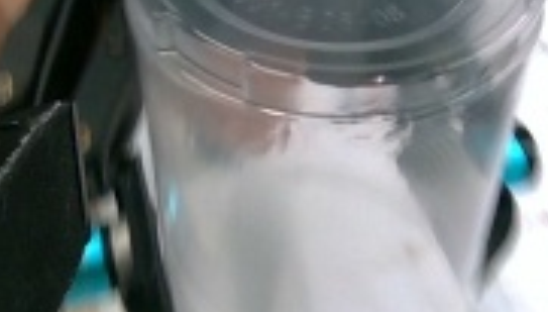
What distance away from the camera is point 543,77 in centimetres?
39.3

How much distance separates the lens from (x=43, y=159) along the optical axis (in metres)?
0.084

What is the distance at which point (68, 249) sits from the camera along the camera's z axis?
97mm

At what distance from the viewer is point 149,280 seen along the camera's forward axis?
11.5cm

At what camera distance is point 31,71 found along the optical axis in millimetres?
141
